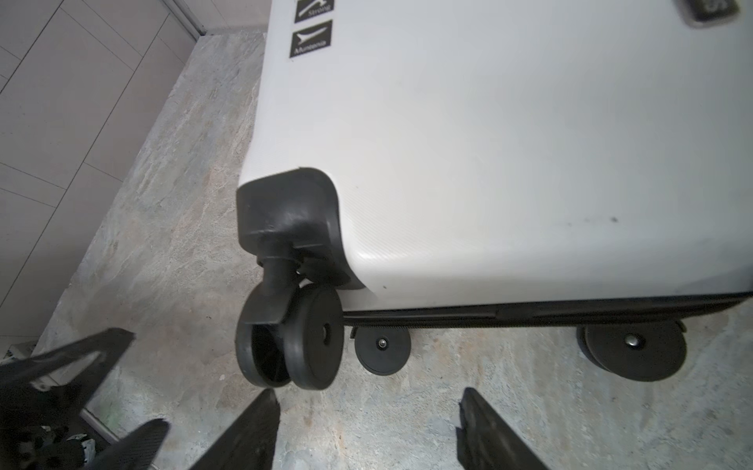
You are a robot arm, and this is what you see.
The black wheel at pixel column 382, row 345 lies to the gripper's right.
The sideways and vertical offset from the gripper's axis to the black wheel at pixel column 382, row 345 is 22 mm to the right and 117 mm down.
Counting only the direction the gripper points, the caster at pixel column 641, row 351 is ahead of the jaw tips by 89 mm.
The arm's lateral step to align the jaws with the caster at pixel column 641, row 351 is 223 mm to the right.
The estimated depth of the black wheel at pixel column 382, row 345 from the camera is 273 mm.
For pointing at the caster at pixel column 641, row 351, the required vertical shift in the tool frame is down.
